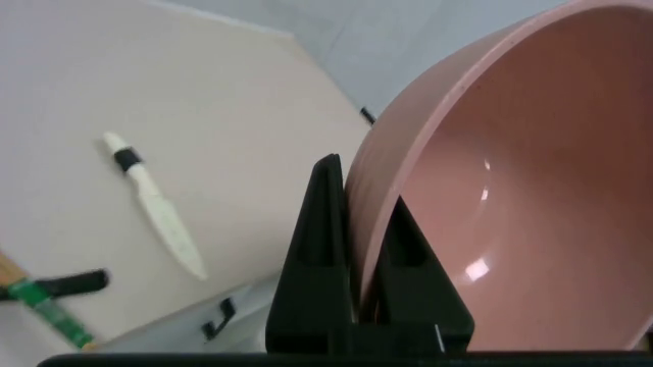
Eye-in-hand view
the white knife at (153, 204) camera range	34.2 cm
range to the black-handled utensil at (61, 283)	25.5 cm
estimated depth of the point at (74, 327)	22.5 cm
